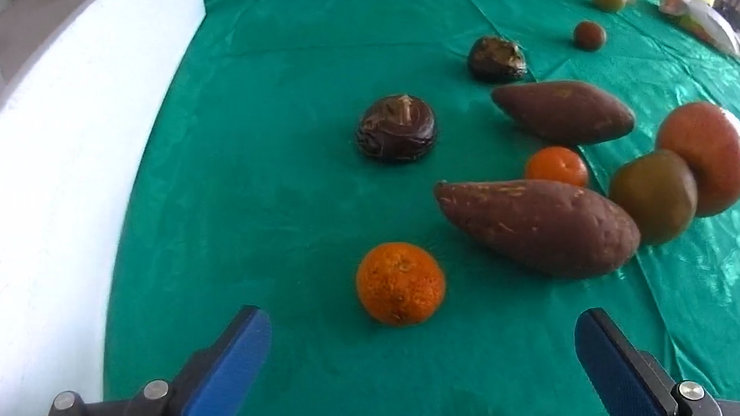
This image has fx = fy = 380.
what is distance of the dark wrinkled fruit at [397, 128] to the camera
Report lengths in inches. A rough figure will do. 7 in
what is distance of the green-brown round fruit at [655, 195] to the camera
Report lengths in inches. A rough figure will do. 6 in
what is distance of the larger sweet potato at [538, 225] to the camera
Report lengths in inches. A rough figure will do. 5 in
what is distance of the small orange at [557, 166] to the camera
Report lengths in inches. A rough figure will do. 7 in
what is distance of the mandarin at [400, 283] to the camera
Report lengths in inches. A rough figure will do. 5 in
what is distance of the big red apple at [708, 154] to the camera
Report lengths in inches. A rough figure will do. 6 in
